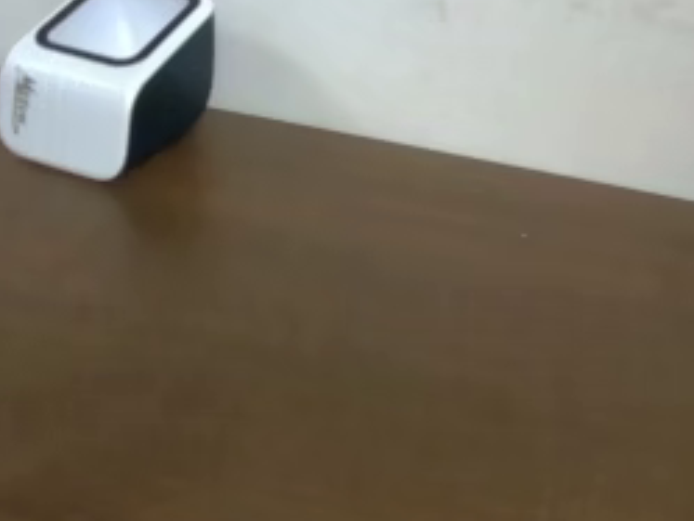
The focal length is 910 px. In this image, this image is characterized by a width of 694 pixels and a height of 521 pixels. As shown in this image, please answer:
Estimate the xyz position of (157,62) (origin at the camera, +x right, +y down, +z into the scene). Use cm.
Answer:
(-10.7, -11.3, 52.7)

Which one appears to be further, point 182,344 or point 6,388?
point 182,344

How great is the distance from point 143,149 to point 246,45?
0.427 ft

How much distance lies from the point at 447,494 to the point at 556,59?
342 millimetres

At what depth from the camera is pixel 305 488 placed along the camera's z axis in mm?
343

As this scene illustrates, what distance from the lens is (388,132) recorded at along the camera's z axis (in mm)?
637

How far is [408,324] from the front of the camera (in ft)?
1.455

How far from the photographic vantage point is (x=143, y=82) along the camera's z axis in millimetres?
518

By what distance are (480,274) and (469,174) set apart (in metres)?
0.130

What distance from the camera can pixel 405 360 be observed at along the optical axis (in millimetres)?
418

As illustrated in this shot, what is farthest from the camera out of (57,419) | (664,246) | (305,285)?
(664,246)

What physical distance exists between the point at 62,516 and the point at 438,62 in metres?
0.394

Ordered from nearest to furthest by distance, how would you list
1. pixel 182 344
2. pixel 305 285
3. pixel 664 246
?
pixel 182 344, pixel 305 285, pixel 664 246

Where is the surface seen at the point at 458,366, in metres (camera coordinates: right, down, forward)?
(0.053, 0.049, 0.420)

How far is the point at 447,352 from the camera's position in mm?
428

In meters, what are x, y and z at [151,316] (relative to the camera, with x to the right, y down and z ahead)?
(-0.089, 0.026, 0.430)

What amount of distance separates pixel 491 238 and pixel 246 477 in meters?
0.242

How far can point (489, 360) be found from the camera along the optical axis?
1.391 ft

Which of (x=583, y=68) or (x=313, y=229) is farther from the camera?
(x=583, y=68)

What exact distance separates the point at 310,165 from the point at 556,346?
22.0 cm

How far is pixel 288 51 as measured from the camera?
0.627m

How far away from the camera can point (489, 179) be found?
1.967 feet

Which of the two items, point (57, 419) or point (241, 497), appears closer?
point (241, 497)
